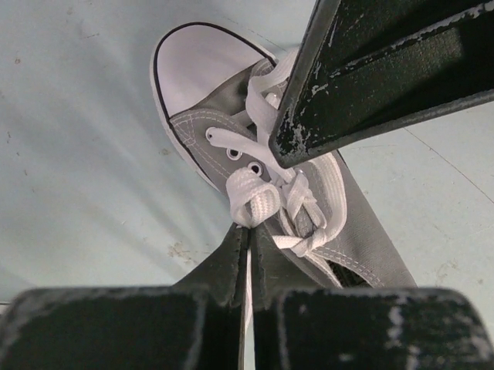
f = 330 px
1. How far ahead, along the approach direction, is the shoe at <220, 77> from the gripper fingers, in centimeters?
The forward distance from the fingertips along the approach axis to the shoe at <220, 77> is 9.7 cm.
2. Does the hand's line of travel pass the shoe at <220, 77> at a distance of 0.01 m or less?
No.
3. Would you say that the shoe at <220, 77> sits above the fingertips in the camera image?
Yes.
